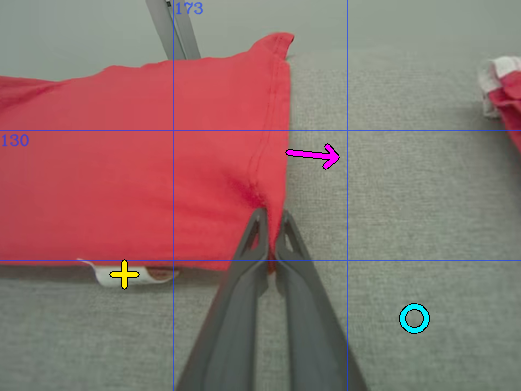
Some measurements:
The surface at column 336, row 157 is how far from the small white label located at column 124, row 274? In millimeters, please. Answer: 136 mm
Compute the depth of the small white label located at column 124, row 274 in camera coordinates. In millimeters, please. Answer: 125 mm
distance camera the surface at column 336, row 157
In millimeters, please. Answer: 172 mm
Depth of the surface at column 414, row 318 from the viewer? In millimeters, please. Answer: 107 mm
